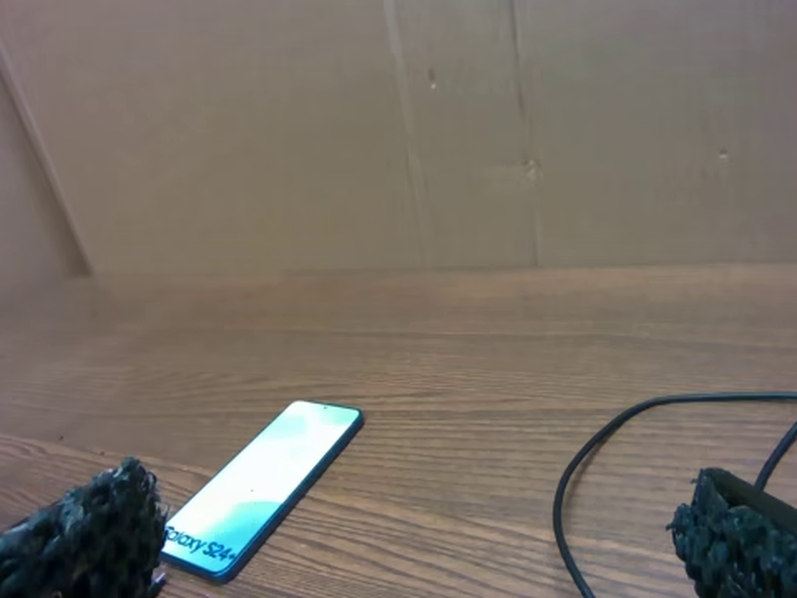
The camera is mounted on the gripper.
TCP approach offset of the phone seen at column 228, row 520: 0.184 metres
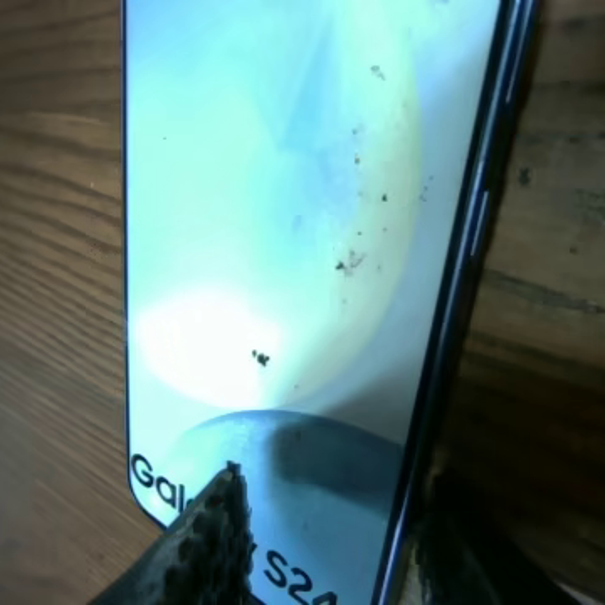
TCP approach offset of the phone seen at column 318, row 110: 0.014 metres
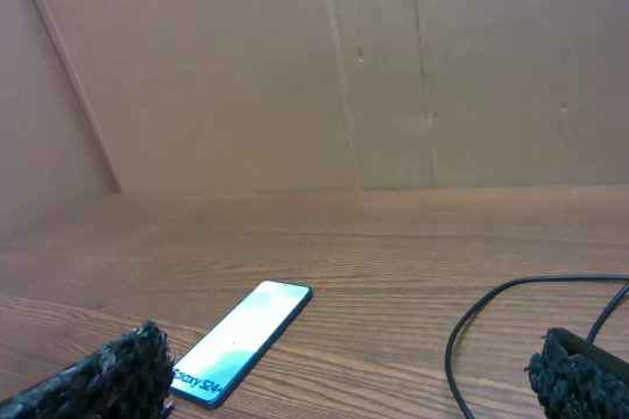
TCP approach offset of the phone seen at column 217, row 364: 0.184 metres
